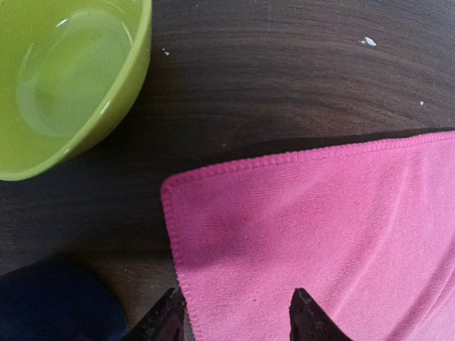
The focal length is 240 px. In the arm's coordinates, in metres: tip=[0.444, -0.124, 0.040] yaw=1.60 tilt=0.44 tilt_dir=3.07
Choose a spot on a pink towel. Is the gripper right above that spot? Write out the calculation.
Pink towel: at (350, 224)
Spot straight below the gripper: (233, 276)
Error right in the picture ~ 0.066 m
Error up in the picture ~ 0.027 m
Picture right, in the arm's axes = (cos(yaw), sin(yaw)) = (cos(1.60), sin(1.60)) = (-0.029, 1.000)
Picture up, in the arm's axes = (-sin(yaw), cos(yaw)) = (-1.000, -0.029)
Move = error right * picture right + error up * picture up = 0.066 * (-0.029, 1.000) + 0.027 * (-1.000, -0.029) = (-0.029, 0.065) m
Target = tip + move = (0.444, -0.124) + (-0.029, 0.065) = (0.415, -0.059) m
Distance to move = sqrt((-0.029)**2 + 0.065**2) = 0.071 m
Lined up (within 0.02 m)? 0.071 >= 0.02, so no
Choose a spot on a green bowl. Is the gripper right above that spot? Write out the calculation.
Green bowl: at (75, 56)
Spot straight below the gripper: (233, 276)
Error right in the picture ~ -0.092 m
Error up in the picture ~ 0.123 m
Picture right, in the arm's axes = (cos(yaw), sin(yaw)) = (cos(1.60), sin(1.60)) = (-0.029, 1.000)
Picture up, in the arm's axes = (-sin(yaw), cos(yaw)) = (-1.000, -0.029)
Move = error right * picture right + error up * picture up = -0.092 * (-0.029, 1.000) + 0.123 * (-1.000, -0.029) = (-0.120, -0.096) m
Target = tip + move = (0.444, -0.124) + (-0.120, -0.096) = (0.324, -0.220) m
Distance to move = sqrt((-0.120)**2 + (-0.096)**2) = 0.154 m
Lined up (within 0.02 m)? 0.154 >= 0.02, so no
